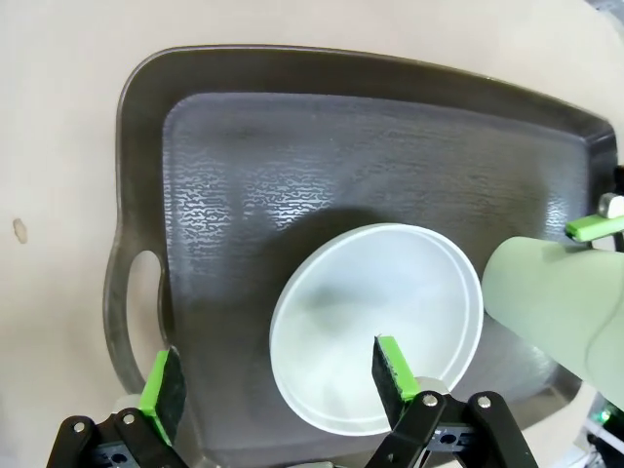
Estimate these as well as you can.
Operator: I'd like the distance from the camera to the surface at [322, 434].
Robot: It's about 23.0 cm away.
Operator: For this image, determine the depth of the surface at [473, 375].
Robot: Approximately 25.0 cm.
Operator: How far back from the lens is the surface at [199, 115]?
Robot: About 17.8 cm.
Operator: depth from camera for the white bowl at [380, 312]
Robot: 19.8 cm from the camera.
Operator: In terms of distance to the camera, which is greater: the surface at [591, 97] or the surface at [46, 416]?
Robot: The surface at [591, 97] is further.
